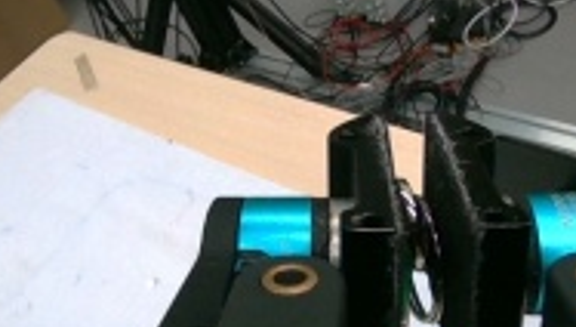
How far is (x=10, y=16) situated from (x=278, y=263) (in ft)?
6.890

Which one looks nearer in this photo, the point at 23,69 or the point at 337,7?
the point at 23,69

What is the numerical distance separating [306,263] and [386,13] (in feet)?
4.998

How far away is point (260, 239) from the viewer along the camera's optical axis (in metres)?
0.089

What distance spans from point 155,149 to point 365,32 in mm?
1133

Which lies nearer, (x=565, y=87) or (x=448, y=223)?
(x=448, y=223)

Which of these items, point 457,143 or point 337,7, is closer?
point 457,143

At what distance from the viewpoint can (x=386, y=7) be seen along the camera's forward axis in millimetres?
1527

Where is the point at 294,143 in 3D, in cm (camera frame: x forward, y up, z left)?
(46.2, 1.4, -0.5)

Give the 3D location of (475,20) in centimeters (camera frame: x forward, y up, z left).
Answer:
(144.0, 31.5, -41.5)

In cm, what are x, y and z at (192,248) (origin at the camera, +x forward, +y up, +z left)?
(42.2, -5.2, 5.8)

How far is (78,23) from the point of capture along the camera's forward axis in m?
2.093

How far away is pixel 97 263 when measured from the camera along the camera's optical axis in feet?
1.460

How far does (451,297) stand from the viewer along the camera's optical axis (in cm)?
9.0

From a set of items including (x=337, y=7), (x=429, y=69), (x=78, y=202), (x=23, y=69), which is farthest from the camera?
(x=337, y=7)

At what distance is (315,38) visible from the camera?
1.605 m

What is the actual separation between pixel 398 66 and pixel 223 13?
432mm

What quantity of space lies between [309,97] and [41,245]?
1.052 meters

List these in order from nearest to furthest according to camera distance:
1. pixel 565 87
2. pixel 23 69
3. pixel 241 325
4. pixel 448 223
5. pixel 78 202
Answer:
pixel 241 325 < pixel 448 223 < pixel 78 202 < pixel 23 69 < pixel 565 87

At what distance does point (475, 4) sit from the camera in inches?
57.78

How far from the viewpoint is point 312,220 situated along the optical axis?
0.295ft

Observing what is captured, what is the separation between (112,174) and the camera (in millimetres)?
498

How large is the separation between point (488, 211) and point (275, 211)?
2.8 centimetres
